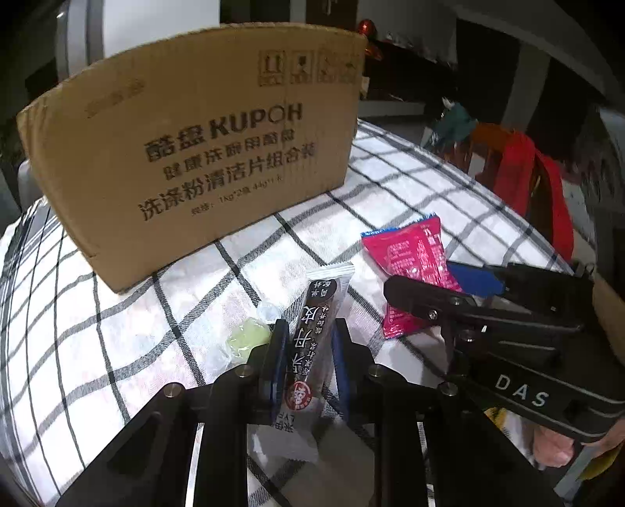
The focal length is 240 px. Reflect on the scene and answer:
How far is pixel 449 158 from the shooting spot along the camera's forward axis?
1.409 feet

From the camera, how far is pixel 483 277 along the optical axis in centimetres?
11.7

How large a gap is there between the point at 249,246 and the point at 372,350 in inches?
4.46

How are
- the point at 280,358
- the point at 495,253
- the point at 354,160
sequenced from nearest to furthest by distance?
1. the point at 280,358
2. the point at 495,253
3. the point at 354,160

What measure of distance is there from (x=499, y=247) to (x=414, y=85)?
11.461 ft

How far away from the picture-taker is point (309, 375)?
10.3cm

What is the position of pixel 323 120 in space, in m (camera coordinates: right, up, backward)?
(0.010, 0.107, -0.155)

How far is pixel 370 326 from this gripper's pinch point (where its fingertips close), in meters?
0.04

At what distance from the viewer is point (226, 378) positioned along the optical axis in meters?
0.07

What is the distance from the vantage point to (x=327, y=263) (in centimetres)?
16.9

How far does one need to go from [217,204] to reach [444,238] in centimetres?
19.2

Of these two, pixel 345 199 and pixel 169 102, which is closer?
pixel 169 102

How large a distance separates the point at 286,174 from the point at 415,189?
152 millimetres

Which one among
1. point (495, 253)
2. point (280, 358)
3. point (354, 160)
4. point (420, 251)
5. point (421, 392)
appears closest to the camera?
point (421, 392)

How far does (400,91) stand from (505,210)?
315.1 cm

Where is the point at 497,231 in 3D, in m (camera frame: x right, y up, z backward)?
(0.215, 0.039, -0.210)

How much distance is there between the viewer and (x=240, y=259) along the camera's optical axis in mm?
167

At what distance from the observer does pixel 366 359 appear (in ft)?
0.29

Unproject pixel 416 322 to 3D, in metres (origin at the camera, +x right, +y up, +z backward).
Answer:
(0.063, -0.034, -0.128)

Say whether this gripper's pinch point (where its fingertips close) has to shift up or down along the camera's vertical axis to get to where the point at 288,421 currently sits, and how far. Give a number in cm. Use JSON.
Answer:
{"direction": "down", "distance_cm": 3.7}

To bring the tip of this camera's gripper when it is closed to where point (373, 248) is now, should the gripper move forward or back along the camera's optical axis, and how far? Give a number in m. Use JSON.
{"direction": "forward", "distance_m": 0.023}

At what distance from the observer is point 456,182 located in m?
0.27

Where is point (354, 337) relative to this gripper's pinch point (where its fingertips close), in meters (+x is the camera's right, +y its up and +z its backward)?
(0.026, -0.008, -0.004)

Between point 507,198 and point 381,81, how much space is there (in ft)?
8.70

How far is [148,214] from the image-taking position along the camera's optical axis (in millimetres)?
120

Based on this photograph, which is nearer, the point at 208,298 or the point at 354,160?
the point at 208,298
